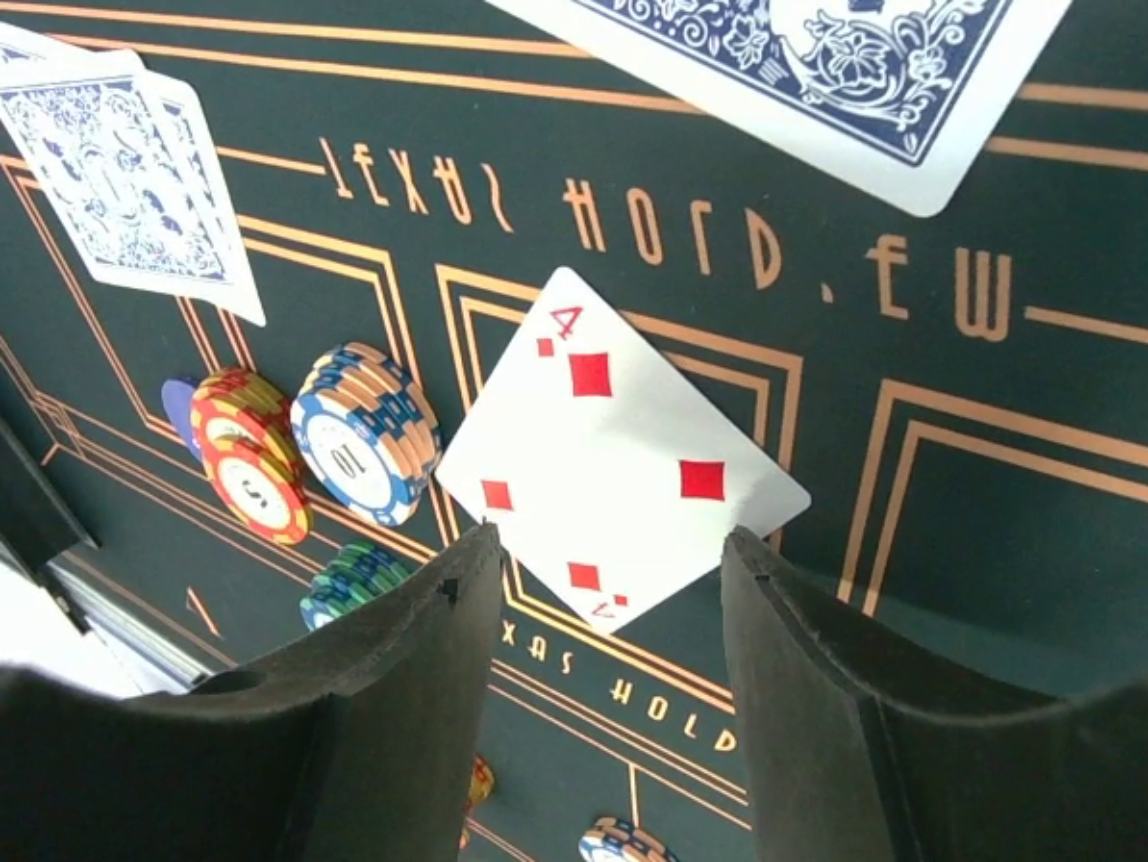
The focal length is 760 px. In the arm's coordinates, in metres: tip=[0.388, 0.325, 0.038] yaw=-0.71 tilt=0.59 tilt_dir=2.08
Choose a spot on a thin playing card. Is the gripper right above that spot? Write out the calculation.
Thin playing card: at (612, 478)
Where the gripper would land: (649, 496)
Gap right in the picture ≈ -0.009 m
Gap up in the picture ≈ 0.001 m
Picture right, in the arm's axes = (cos(yaw), sin(yaw)) = (cos(-0.71), sin(-0.71)) = (0.758, -0.652)
Picture up, in the arm's axes = (-sin(yaw), cos(yaw)) = (0.652, 0.758)
Move = gap right × picture right + gap up × picture up = -0.009 × (0.758, -0.652) + 0.001 × (0.652, 0.758) = (-0.006, 0.007) m
Goal = tip + move = (0.388, 0.325) + (-0.006, 0.007) = (0.382, 0.332) m
Distance to move = √((-0.006)² + 0.007²) = 0.009 m
Lined up (within 0.02 m)? 0.009 < 0.02, so yes
